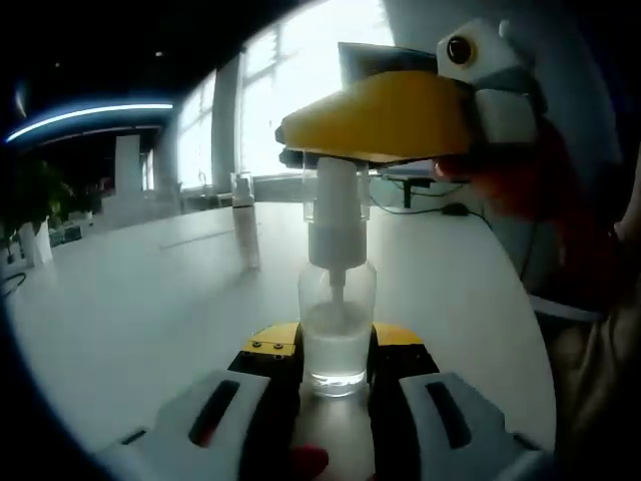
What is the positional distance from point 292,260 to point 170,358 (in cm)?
21.6

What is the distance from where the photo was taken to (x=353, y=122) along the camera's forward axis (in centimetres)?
4.9

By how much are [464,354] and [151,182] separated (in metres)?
5.589

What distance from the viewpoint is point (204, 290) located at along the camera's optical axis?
0.207 metres

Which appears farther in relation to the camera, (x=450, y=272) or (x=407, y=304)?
(x=450, y=272)

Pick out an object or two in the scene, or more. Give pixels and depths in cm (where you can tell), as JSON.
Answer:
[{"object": "white table", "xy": [140, 302]}, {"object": "pump bottle", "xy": [336, 336], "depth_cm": 8.5}]

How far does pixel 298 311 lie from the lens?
0.575 ft

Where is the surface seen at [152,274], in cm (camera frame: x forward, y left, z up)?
(23.4, 25.7, -5.6)

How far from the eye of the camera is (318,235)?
7.7cm

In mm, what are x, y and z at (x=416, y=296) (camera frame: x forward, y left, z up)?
(183, -84, -56)

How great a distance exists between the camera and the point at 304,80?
4.976ft

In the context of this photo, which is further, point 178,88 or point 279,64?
point 178,88

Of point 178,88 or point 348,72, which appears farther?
point 178,88

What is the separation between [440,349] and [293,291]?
0.147 metres

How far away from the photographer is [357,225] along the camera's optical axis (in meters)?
0.076

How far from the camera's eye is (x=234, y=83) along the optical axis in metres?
2.016

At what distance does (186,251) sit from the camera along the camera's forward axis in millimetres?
348

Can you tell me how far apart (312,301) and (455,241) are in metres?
0.353
